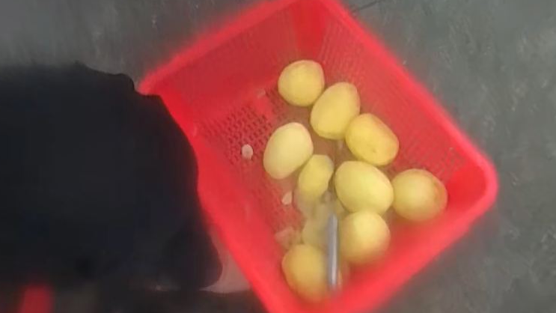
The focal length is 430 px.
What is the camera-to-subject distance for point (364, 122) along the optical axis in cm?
60.9

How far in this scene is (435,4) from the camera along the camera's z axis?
684 millimetres

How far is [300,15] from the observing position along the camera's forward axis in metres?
0.62

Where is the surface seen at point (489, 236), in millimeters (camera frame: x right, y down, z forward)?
(303, 115, 586)

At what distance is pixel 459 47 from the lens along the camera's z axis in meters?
0.67

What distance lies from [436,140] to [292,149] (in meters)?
0.21

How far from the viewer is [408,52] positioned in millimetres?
678

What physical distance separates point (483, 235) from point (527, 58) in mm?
299

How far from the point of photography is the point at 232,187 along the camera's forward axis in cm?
65.5

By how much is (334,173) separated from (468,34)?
0.32 m

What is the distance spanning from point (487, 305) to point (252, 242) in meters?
0.34

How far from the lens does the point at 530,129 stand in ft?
2.04

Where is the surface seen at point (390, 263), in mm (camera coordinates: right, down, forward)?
(144, 135, 529)

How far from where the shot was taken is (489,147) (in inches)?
24.56

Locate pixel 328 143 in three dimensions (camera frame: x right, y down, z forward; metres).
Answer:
(0.078, -0.020, 0.655)

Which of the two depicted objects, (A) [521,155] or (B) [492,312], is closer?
(B) [492,312]

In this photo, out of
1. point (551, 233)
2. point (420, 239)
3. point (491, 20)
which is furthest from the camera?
point (491, 20)

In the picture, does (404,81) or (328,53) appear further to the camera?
(328,53)

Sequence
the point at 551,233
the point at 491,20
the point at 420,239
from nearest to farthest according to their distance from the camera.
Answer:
the point at 420,239 → the point at 551,233 → the point at 491,20

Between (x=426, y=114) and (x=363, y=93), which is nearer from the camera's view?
(x=426, y=114)

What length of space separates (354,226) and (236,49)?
309 mm

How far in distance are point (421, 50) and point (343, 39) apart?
0.16m

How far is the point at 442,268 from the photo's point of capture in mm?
579
